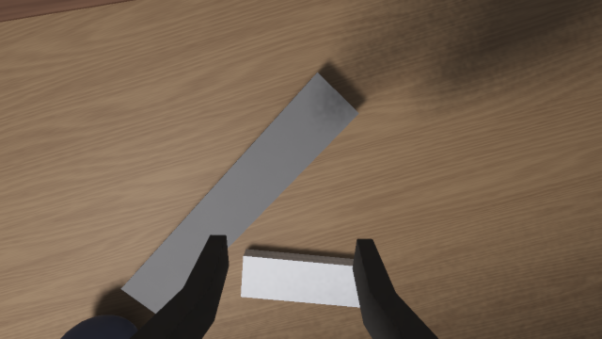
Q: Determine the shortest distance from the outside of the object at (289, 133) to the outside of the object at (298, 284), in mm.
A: 12
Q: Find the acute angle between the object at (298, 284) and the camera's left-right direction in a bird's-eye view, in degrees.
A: 6
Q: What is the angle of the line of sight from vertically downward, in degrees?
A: 15
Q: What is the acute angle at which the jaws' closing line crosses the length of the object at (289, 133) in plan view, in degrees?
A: 49
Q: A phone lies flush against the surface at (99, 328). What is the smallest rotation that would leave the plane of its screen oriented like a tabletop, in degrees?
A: 88
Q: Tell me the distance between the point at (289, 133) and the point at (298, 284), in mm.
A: 108
